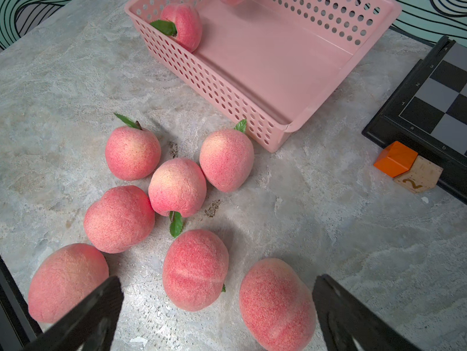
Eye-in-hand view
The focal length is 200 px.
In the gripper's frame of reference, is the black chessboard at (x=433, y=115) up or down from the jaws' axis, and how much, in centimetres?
It's 3.7 centimeters up.
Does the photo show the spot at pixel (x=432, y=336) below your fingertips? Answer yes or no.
Yes.
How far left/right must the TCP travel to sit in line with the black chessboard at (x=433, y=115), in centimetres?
29.1 centimeters to the right.
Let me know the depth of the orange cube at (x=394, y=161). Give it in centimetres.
Depth: 25.5 centimeters.
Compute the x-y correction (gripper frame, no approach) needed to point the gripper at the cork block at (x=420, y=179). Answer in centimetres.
It's 25.8 centimeters to the right and 2.8 centimeters down in the gripper's frame.
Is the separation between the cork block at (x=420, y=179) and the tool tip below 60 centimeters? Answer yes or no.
Yes
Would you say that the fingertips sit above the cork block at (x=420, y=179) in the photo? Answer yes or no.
No.
